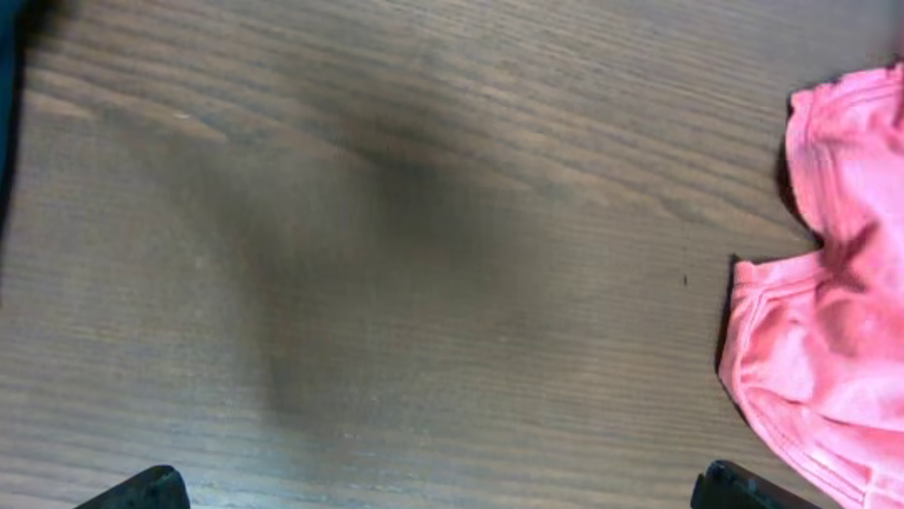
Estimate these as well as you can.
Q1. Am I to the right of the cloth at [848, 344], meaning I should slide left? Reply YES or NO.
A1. NO

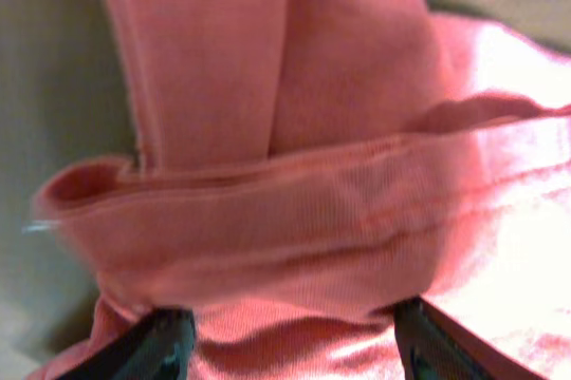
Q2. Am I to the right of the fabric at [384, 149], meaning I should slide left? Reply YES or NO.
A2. NO

